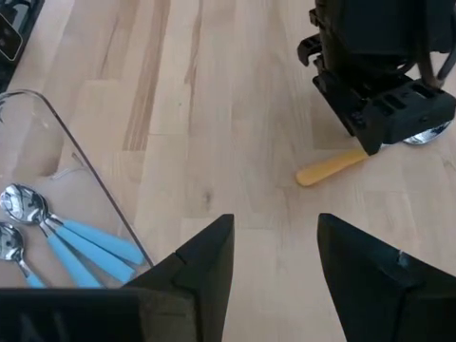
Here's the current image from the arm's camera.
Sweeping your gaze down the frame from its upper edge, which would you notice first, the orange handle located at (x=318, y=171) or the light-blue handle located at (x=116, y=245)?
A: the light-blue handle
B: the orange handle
B
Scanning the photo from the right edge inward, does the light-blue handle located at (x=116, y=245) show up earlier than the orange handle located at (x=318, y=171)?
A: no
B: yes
A
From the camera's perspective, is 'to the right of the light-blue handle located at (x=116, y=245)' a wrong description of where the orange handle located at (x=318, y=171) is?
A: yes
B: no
B
